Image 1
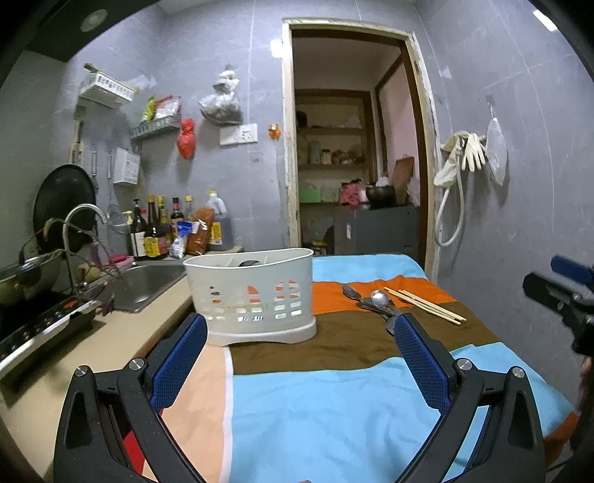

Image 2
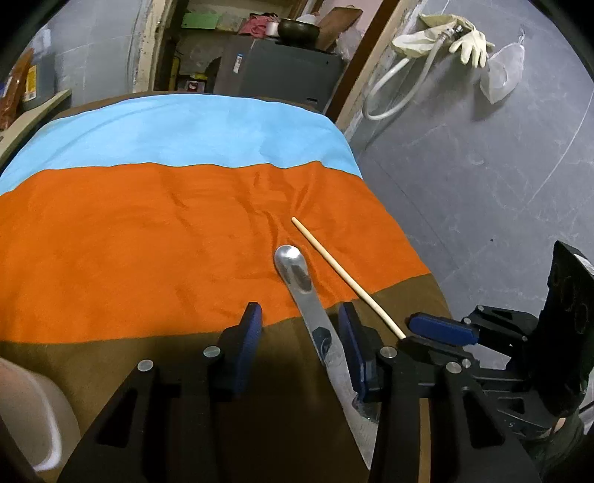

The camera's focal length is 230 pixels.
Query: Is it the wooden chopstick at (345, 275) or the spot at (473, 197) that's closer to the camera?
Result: Should be the wooden chopstick at (345, 275).
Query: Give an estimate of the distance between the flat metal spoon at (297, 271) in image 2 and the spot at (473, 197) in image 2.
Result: Approximately 65.3 centimeters.
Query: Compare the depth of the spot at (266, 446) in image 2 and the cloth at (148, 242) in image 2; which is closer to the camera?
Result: I'd say the spot at (266, 446) in image 2.
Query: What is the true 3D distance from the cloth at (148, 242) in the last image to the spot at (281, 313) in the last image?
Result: I get 9.7 centimeters.
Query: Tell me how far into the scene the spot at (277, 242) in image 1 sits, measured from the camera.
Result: Depth: 102.7 centimeters.
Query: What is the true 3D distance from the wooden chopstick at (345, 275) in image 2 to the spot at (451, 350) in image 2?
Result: approx 9.6 centimeters
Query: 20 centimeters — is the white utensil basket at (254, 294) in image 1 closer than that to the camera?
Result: Nope.
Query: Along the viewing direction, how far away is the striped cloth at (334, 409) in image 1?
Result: I'd say 18.8 centimeters.
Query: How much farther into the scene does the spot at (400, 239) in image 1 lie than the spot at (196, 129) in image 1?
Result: Around 50.7 centimeters deeper.
